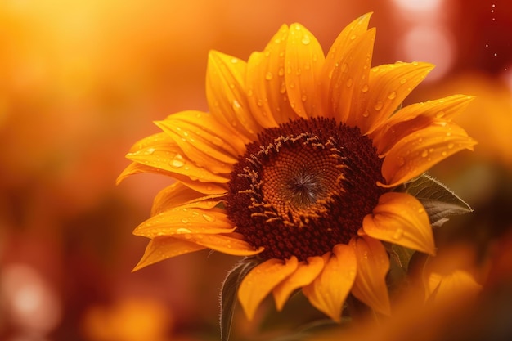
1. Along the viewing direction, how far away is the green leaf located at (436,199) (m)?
0.405 m.
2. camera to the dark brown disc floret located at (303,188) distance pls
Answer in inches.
17.0 in.
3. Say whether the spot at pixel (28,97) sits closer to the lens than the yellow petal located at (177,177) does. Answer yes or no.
No.
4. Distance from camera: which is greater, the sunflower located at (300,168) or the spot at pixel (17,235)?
The spot at pixel (17,235).
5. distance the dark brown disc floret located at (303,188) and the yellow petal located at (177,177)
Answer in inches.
2.2 in.
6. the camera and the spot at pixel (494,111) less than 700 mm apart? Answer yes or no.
Yes.
